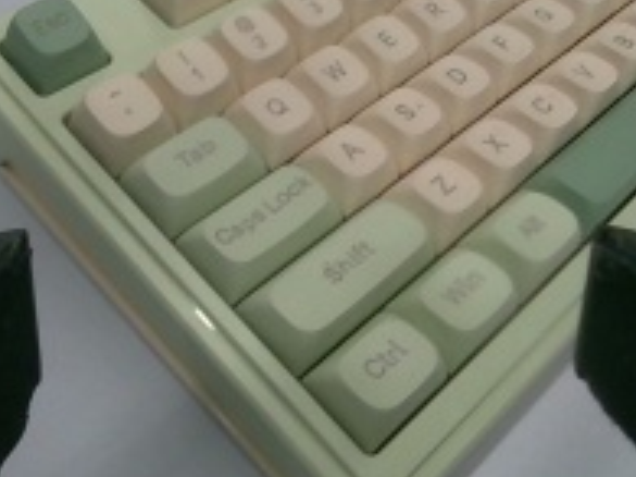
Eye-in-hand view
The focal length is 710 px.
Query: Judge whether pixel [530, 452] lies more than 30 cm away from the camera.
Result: No
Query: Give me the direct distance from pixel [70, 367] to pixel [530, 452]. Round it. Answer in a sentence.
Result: The distance is about 10 cm.
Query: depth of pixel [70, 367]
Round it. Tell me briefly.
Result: Approximately 15 cm.
